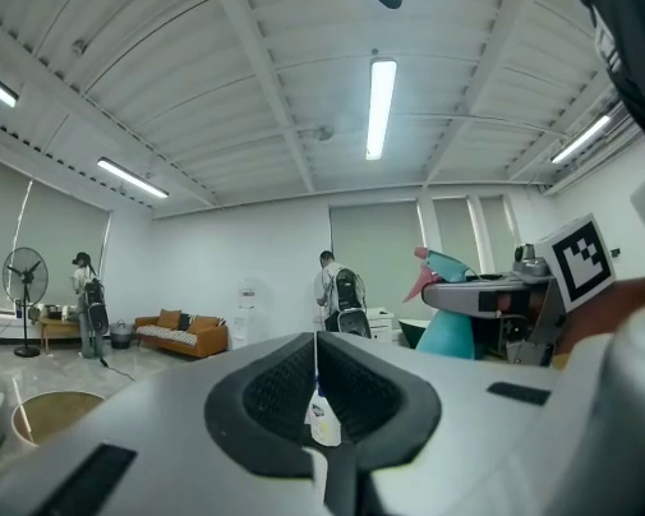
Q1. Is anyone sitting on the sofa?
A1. No, the sofa is empty.

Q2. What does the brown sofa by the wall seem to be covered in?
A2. Leather or something like it

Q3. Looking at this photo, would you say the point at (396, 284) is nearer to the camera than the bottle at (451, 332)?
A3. No

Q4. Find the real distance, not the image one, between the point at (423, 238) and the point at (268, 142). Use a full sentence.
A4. Taking depth into account, the point at (423, 238) and the point at (268, 142) are 2.68 metres apart.

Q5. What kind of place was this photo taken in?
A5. A large white indoor room

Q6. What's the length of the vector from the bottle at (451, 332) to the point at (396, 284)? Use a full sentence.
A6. Measured point to point, the bottle at (451, 332) and the point at (396, 284) are 2.93 metres apart.

